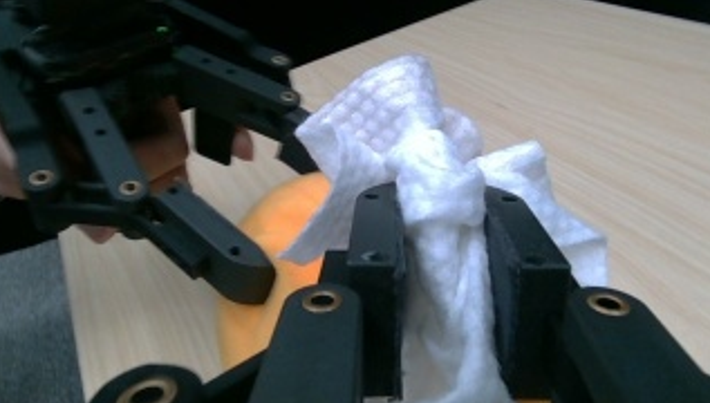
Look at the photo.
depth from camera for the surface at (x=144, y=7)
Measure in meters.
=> 0.187 meters
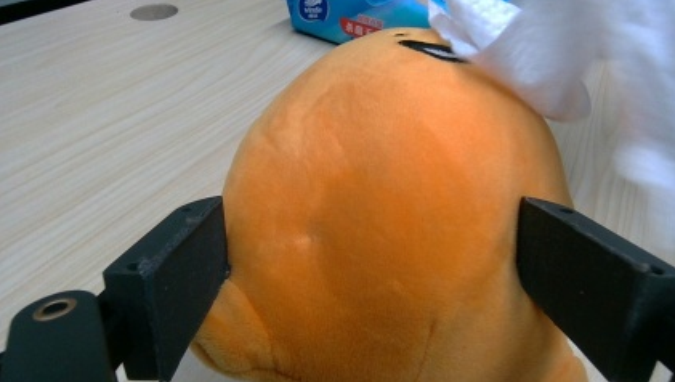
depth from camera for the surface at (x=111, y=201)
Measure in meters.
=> 0.199 meters
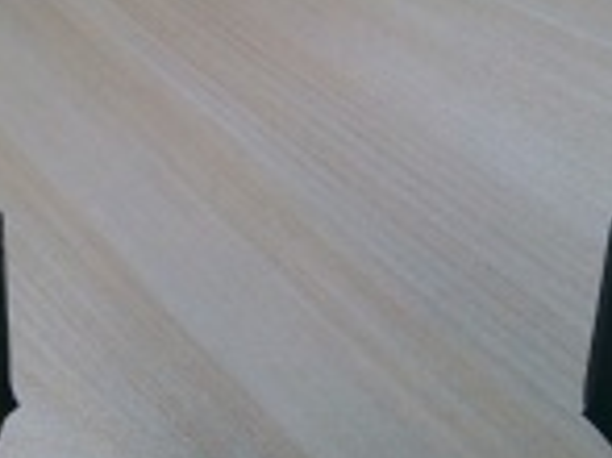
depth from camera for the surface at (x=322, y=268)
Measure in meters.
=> 0.159 meters
